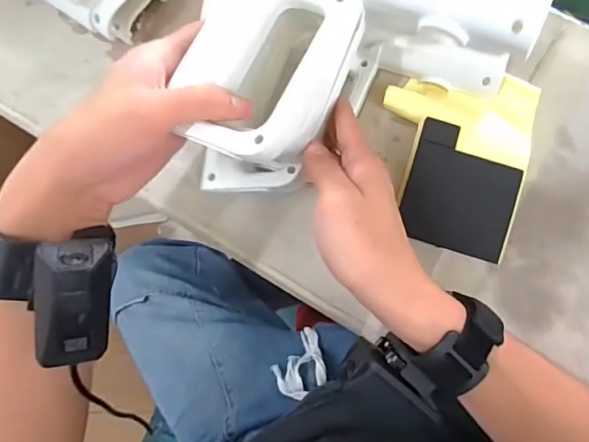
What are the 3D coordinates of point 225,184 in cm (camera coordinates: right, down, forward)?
(-5.0, -3.0, 36.7)

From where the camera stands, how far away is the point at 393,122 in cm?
40.1

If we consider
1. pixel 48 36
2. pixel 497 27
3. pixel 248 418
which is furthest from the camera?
pixel 248 418

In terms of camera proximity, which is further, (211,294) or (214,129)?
(211,294)

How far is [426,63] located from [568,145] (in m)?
0.145

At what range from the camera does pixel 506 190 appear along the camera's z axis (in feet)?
1.183

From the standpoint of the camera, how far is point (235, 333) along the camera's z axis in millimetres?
624

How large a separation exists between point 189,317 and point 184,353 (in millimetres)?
46

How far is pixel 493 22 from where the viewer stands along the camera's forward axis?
0.782ft

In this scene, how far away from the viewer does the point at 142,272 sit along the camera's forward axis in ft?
2.387

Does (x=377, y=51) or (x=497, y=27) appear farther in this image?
(x=377, y=51)

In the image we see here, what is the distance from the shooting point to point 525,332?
1.208 feet

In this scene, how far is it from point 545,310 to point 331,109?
241mm

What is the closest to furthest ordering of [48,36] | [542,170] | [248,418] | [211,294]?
1. [542,170]
2. [48,36]
3. [248,418]
4. [211,294]

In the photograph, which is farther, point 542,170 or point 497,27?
point 542,170

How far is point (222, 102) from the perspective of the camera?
0.268 meters

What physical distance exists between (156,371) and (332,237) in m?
0.462

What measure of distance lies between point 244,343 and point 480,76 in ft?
1.380

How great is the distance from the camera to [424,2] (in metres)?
0.254

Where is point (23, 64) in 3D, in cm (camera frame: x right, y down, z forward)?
(-24.3, -14.7, 45.0)

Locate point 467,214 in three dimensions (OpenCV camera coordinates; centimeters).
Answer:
(14.5, -0.6, 36.8)

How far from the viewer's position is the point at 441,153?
367mm

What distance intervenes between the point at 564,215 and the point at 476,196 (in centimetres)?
8.2
